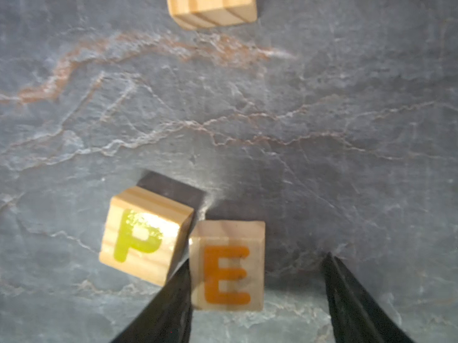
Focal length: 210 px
Before grasping, in my camera's picture, do I need to go up or down to point straight at the block located at [148, 224]?
up

Work out how far the block located at [148, 224] is from the camera's viewpoint. [centimetres]
8.3

